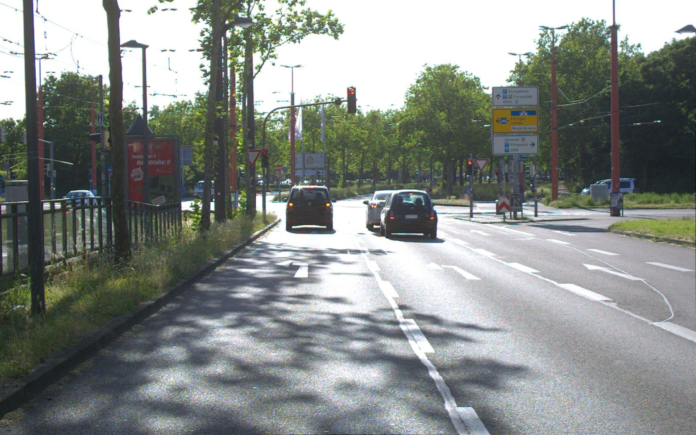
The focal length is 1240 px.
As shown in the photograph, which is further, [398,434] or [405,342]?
[405,342]

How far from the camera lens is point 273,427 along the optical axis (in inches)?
315

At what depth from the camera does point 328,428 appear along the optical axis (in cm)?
799

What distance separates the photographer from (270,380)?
9931mm

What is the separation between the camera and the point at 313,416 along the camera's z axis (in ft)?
27.5

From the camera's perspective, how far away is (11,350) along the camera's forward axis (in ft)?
32.4

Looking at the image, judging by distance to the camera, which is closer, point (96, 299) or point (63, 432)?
point (63, 432)

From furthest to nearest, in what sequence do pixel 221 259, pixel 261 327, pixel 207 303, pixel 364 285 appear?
pixel 221 259 → pixel 364 285 → pixel 207 303 → pixel 261 327

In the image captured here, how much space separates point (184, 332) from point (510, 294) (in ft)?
22.7

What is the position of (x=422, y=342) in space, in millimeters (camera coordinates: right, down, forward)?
(767, 1293, 12474)

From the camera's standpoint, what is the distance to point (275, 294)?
17.9m

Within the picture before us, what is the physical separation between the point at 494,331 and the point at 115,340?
4.37 meters

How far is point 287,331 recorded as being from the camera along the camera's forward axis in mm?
13372

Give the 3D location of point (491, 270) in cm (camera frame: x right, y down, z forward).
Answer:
(279, 110, 2375)

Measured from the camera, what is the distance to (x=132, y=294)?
1470 cm

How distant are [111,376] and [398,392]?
91.6 inches

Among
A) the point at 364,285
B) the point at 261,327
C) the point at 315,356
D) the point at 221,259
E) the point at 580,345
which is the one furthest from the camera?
the point at 221,259

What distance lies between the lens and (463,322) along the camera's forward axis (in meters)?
14.6

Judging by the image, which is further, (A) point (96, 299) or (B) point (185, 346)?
(A) point (96, 299)

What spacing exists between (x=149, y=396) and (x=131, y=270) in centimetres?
896

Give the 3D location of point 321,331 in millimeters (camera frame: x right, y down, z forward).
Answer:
(-260, 1269, 13440)

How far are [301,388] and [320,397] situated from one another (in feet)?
1.50

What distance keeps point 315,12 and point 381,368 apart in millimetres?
38688
